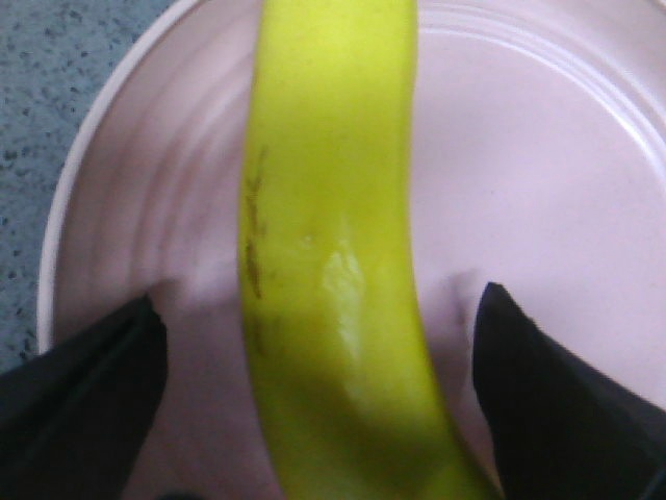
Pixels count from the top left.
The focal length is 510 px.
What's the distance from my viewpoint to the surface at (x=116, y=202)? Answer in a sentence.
The surface at (x=116, y=202) appears at a camera distance of 122 millimetres.

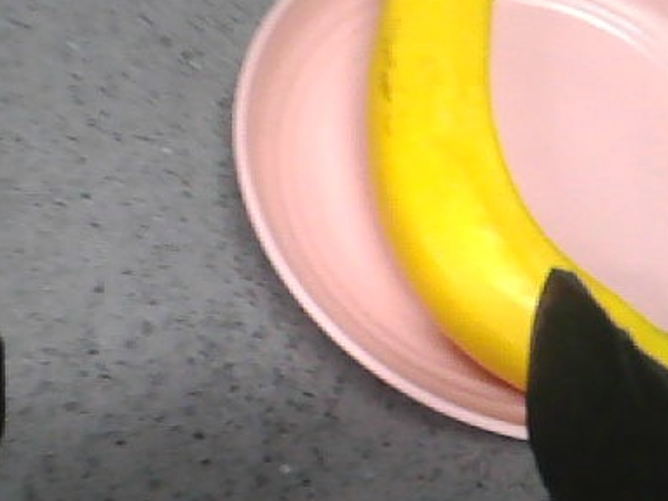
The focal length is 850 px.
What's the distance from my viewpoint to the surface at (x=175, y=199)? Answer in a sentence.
The surface at (x=175, y=199) appears at a camera distance of 277 millimetres.

